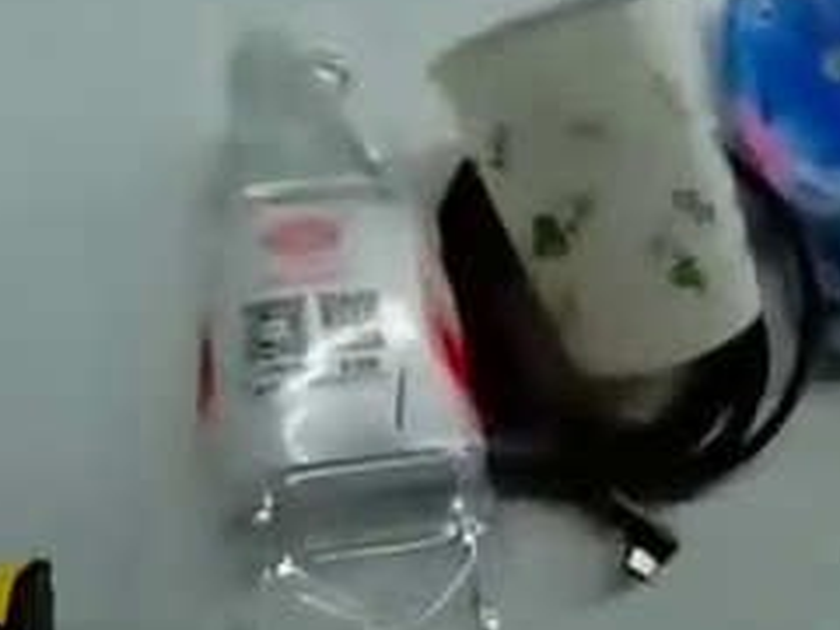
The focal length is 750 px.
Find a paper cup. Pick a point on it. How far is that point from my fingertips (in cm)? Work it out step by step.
Where the fingertips would meet: at (420, 537), depth: about 12.4 cm
Paper cup: at (586, 106), depth: about 14.8 cm
Ahead = object depth - fingertip depth = 14.8 - 12.4 = 2.4 cm
Right of the fingertips: about 3.3 cm
Down from the fingertips: about -8.0 cm
Total distance = sqrt(ahead^2 + right^2 + down^2) = sqrt(2.4^2 + 3.3^2 + (-8.0)^2) = 9.0 cm
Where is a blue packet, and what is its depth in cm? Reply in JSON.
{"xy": [834, 106], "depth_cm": 23.9}
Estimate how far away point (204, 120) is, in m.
0.208
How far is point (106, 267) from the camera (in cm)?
18.1
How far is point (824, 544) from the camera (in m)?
0.192
